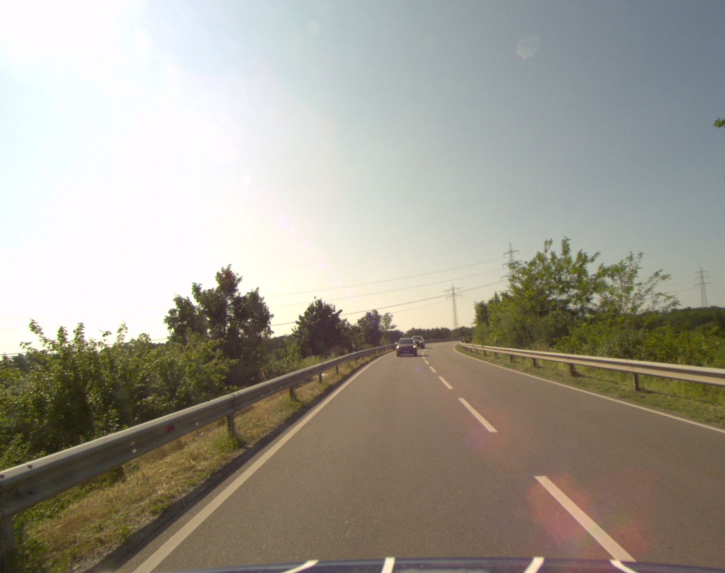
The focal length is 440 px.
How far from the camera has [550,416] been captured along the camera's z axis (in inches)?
324

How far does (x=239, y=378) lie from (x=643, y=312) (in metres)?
17.3

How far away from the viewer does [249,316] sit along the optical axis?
22.7 meters

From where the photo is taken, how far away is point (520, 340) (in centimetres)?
2832

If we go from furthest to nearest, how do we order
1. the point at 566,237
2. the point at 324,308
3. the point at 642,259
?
the point at 324,308, the point at 566,237, the point at 642,259

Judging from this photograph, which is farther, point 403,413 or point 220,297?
point 220,297

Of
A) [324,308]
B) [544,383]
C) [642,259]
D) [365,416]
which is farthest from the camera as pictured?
[324,308]

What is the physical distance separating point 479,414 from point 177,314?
18.3 meters

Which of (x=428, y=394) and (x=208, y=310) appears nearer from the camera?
(x=428, y=394)

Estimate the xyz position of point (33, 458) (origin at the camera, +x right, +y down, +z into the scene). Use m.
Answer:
(-5.96, 3.15, 8.08)

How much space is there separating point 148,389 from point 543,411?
9349mm

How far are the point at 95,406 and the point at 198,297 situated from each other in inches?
447

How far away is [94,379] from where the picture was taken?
10.6 m

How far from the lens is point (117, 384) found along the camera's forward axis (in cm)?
1058

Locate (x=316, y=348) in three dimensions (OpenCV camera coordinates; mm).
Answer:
(-4021, 5674, 39473)

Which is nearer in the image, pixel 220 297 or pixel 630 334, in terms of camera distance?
pixel 630 334

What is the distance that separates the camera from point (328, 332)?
39.1 m

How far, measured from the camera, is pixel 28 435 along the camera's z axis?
892 centimetres

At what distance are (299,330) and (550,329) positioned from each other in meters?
23.9

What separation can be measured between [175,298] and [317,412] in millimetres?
15708

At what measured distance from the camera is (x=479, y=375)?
55.8ft

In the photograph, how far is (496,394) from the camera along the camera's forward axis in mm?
11479

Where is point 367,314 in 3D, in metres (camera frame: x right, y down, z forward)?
(0.88, 3.99, 60.32)
